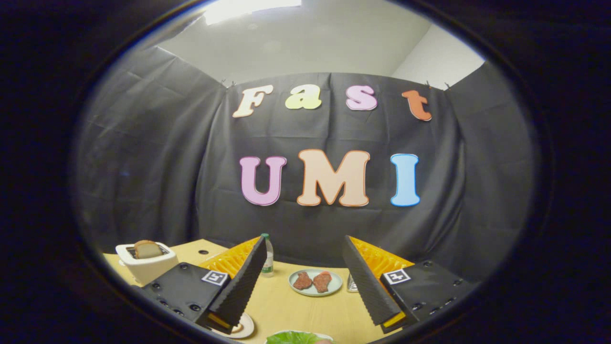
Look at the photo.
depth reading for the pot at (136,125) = Pot not found
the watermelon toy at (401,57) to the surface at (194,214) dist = Not in view
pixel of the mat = No mat in view
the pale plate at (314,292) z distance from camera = 40.6 cm
